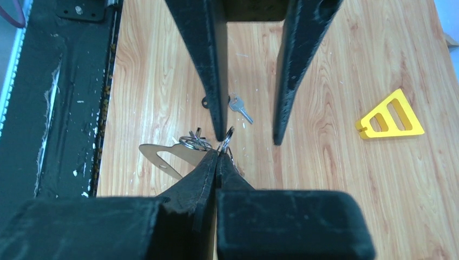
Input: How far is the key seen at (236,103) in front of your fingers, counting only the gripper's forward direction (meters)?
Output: about 0.20 m
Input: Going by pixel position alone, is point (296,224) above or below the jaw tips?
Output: below
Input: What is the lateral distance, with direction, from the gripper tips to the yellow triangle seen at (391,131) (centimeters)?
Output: 30 cm to the right
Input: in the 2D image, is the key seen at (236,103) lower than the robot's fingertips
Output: no
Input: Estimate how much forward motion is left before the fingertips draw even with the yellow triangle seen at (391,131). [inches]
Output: about 7 in
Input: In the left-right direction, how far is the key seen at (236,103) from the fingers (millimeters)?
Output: 21 mm to the right
